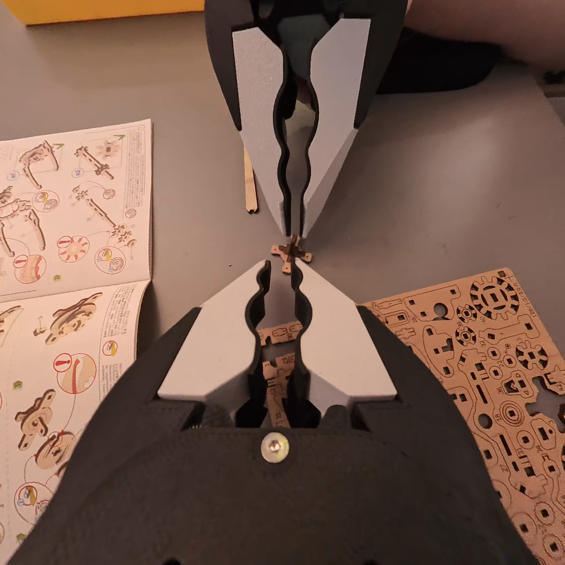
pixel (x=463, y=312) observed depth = 155 millimeters.
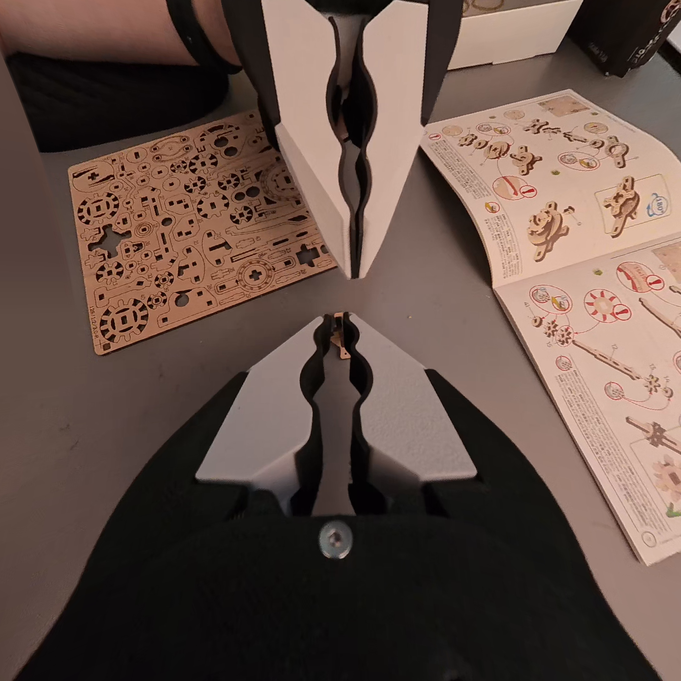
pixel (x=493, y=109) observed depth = 231 millimeters.
